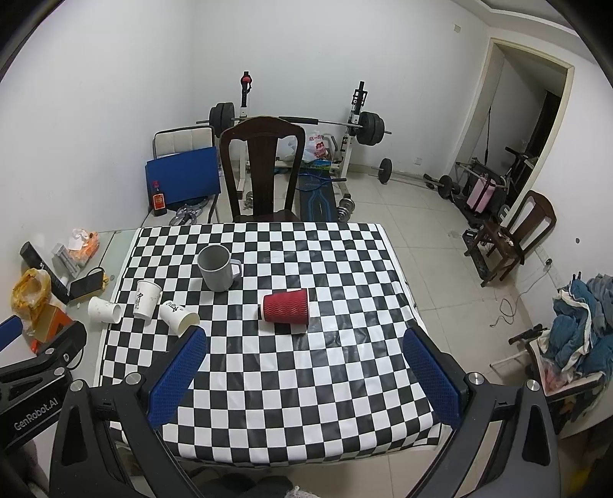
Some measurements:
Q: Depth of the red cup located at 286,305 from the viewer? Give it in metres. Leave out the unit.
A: 0.511
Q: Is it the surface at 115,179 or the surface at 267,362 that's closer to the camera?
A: surface at 267,362
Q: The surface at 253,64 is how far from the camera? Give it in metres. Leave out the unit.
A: 1.475
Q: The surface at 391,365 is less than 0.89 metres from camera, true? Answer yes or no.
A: Yes
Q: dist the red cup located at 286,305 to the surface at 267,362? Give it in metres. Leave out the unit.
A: 0.138
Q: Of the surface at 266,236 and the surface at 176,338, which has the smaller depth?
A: surface at 176,338
